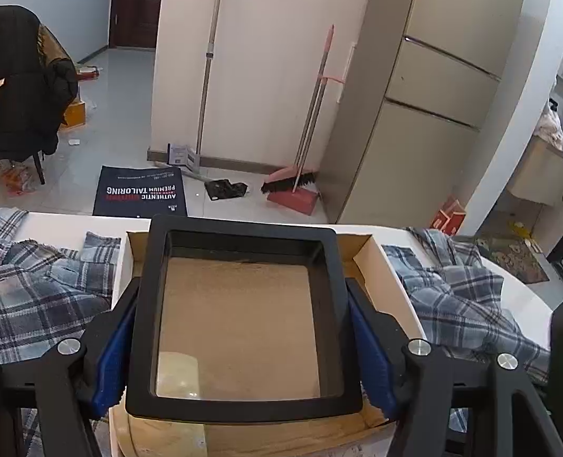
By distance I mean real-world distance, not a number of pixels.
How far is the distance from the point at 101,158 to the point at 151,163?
0.962 ft

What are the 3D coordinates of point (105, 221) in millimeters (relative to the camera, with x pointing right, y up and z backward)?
(-188, 5, -313)

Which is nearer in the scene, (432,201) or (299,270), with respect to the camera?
(299,270)

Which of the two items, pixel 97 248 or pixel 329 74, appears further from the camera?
pixel 329 74

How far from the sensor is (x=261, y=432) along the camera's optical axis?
0.200m

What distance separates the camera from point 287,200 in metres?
1.610

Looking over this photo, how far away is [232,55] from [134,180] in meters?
0.780

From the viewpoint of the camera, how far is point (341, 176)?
4.793 feet

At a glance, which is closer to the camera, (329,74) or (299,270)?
(299,270)

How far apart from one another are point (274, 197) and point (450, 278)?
1300 mm

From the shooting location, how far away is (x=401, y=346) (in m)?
0.080

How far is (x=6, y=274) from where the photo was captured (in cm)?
18.7

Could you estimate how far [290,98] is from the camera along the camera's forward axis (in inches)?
59.39

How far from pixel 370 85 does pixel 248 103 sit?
61.0 cm

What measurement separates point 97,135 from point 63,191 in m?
0.581

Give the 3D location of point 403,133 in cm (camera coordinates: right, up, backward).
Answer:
(49.1, 36.1, -118.0)

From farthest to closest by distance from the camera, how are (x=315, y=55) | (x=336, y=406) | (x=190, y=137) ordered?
1. (x=190, y=137)
2. (x=315, y=55)
3. (x=336, y=406)

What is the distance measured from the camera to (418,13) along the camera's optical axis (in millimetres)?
864

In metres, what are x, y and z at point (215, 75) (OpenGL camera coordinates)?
(-0.302, 0.722, -1.390)

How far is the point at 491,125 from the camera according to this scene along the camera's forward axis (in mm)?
1362

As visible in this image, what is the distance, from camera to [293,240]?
0.121 metres

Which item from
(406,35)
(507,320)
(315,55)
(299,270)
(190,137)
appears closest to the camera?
(299,270)

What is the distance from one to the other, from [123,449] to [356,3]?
164.4 centimetres
